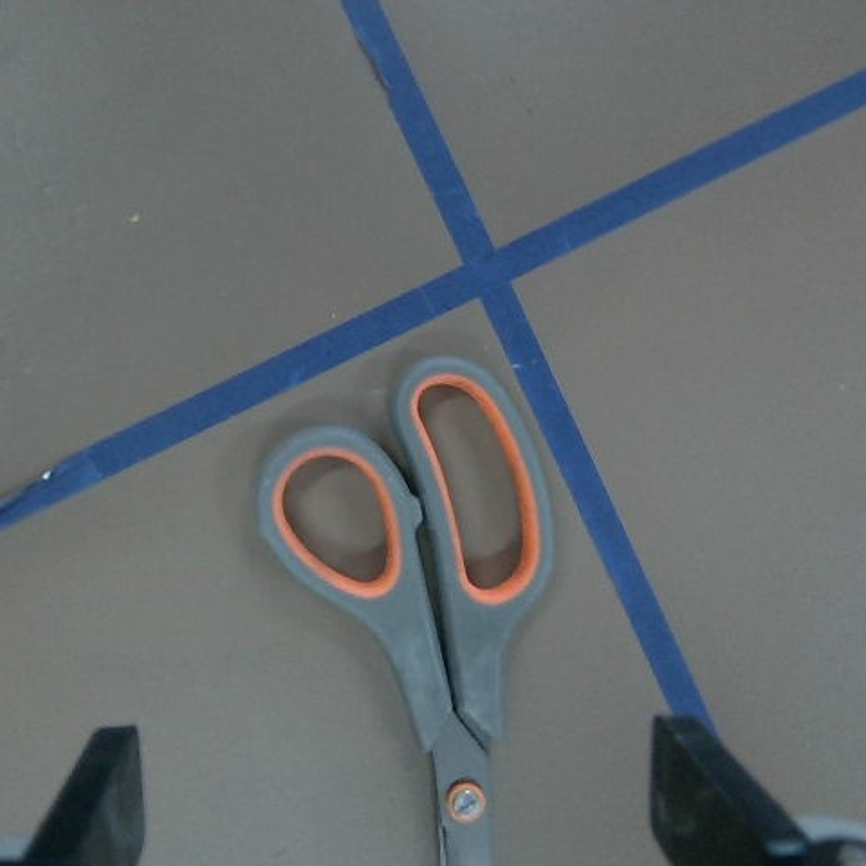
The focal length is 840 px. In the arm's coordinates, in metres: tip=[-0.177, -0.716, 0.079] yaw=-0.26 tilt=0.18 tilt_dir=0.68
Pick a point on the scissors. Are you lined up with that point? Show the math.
Scissors: at (466, 654)
Spot straight below the gripper: (347, 656)
Gap right in the picture ≈ 0.031 m
Gap up in the picture ≈ 0.002 m
Picture right, in the arm's axes = (cos(yaw), sin(yaw)) = (cos(-0.26), sin(-0.26)) = (0.966, -0.257)
Picture up, in the arm's axes = (-sin(yaw), cos(yaw)) = (0.257, 0.966)
Move = gap right × picture right + gap up × picture up = 0.031 × (0.966, -0.257) + 0.002 × (0.257, 0.966) = (0.030, -0.006) m
New position = tip + move = (-0.177, -0.716) + (0.030, -0.006) = (-0.147, -0.722) m
Distance to move = √(0.030² + (-0.006)²) = 0.031 m
Lined up (within 0.02 m)? 0.031 ≥ 0.02, so no
